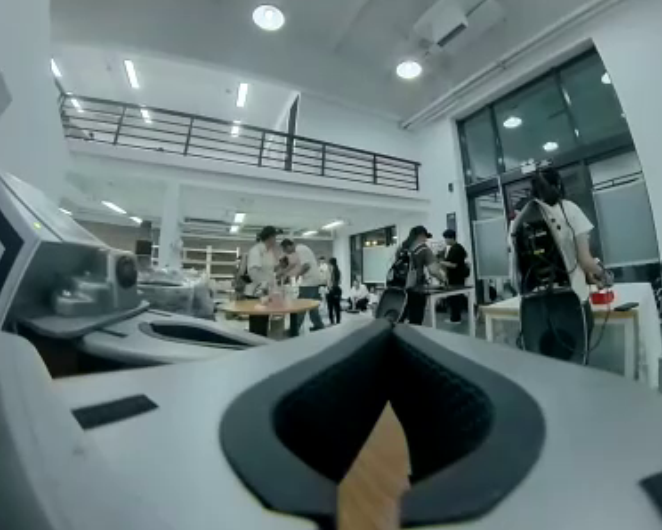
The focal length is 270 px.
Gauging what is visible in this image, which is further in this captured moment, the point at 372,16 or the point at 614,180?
the point at 372,16

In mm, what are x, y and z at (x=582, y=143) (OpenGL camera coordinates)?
(3626, 1593, -2516)

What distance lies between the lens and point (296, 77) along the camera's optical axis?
13.691 feet

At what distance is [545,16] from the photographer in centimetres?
198.8

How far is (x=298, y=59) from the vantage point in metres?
4.006

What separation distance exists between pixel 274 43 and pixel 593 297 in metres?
5.503

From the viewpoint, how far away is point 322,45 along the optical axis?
3.818m

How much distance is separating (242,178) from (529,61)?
5128mm

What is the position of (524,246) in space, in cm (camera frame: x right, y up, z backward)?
(89.2, 4.5, -105.7)

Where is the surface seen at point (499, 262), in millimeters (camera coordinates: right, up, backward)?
(2901, -79, -4164)

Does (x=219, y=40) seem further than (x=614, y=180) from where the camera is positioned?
Yes

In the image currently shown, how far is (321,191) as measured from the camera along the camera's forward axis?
4620 millimetres

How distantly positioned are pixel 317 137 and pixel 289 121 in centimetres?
81.9

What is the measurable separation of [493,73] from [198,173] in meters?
5.212

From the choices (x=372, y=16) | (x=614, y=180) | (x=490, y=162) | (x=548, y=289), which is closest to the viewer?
(x=548, y=289)

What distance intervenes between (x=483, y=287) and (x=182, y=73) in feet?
24.059

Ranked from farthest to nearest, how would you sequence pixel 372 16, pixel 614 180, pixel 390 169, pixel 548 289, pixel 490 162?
pixel 390 169
pixel 490 162
pixel 372 16
pixel 614 180
pixel 548 289

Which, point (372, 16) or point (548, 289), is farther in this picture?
point (372, 16)

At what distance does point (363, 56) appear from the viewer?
13.077 feet

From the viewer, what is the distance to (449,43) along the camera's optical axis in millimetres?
3124

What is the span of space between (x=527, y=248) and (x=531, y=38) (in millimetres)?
4001

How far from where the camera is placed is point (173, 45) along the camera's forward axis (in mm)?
3303

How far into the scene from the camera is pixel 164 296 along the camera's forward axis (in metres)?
1.122
